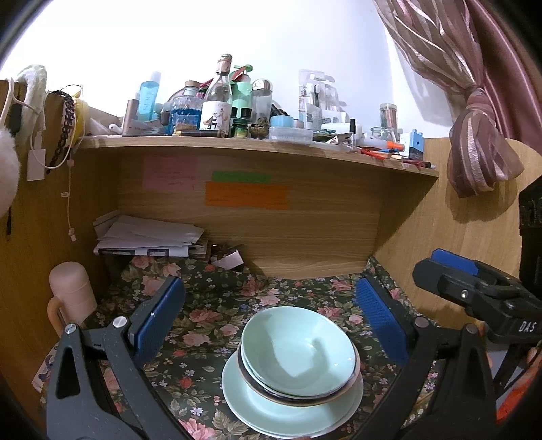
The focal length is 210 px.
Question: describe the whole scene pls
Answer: A table with a dark floral cloth sits below a wooden shelf crowded with bottles and jars. Pale green dishes are stacked in front, with a pink mug to the left and papers at the back. Black gripper fingers with blue parts reach in from the bottom, and a draped curtain hangs on the right.

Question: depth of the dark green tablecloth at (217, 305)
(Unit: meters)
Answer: 0.423 meters.

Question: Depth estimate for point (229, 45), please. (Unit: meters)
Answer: 0.420 meters.

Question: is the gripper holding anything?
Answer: no, nothing held

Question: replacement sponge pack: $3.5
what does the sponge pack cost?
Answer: $3.5

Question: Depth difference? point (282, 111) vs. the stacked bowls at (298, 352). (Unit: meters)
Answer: 0.171 meters.

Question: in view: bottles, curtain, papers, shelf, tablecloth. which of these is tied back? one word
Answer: Curtain

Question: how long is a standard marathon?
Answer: A marathon is about 42.2 km long.

